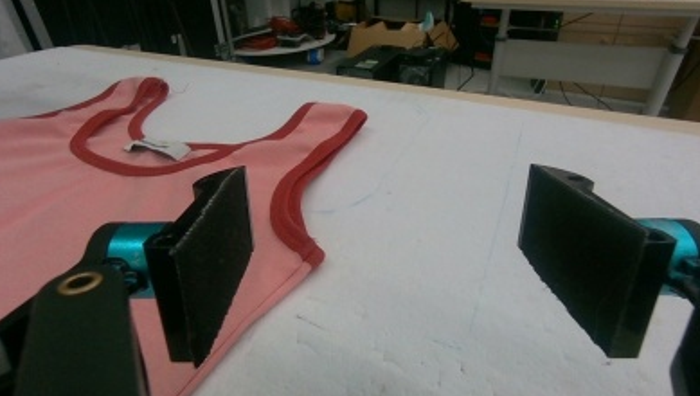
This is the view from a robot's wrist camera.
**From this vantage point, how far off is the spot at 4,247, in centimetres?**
19.7 cm

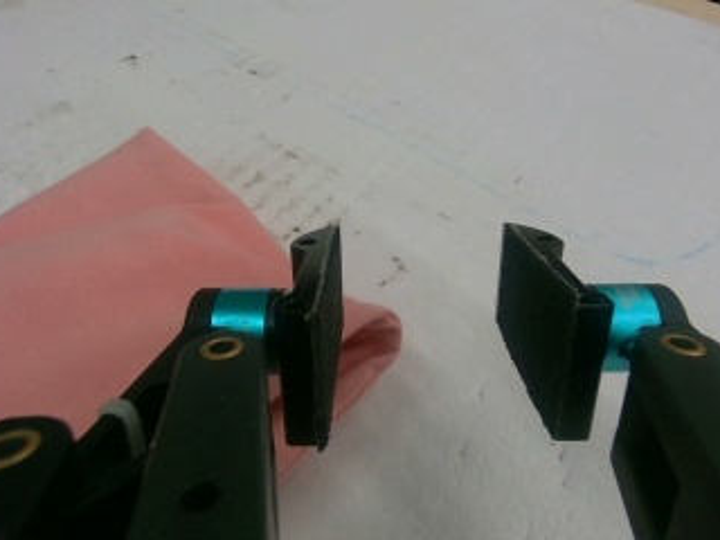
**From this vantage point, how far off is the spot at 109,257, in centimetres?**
17.9 cm

